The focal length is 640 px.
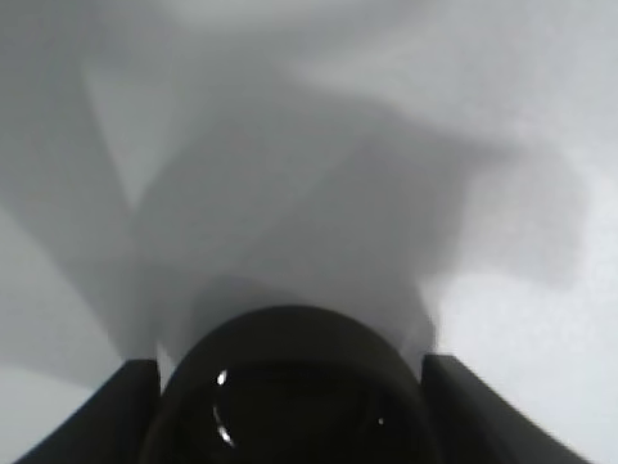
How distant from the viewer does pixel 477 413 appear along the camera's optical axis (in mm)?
94

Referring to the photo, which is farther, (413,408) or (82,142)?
(82,142)

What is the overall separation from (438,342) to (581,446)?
0.04 metres

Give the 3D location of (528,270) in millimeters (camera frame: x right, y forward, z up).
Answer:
(43, 131, -8)

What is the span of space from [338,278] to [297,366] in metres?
0.02

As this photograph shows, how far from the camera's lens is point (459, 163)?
123 mm

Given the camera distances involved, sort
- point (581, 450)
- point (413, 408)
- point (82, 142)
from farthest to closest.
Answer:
point (581, 450) > point (82, 142) > point (413, 408)

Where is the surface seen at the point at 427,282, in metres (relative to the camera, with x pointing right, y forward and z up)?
(0.024, 0.132, -0.010)

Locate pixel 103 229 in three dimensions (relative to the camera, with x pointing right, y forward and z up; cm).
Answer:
(-4.1, 12.6, 0.1)

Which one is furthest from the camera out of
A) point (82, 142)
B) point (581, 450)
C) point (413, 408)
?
point (581, 450)

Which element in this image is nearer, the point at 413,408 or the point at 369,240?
the point at 413,408

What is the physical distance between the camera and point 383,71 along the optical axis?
117 millimetres

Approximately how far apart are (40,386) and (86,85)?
0.218 feet

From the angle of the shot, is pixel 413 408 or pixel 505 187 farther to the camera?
pixel 505 187

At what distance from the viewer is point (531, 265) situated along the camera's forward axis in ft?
0.43

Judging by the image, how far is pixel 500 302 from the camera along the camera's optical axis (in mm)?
133

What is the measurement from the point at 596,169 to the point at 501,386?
0.161 ft

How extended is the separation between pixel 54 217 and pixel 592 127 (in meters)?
0.10

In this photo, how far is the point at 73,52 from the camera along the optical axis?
114mm

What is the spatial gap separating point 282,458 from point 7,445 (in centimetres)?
6.4

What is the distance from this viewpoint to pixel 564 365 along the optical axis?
13.9 centimetres

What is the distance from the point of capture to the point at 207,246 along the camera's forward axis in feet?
0.42

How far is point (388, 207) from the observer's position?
12.6 centimetres
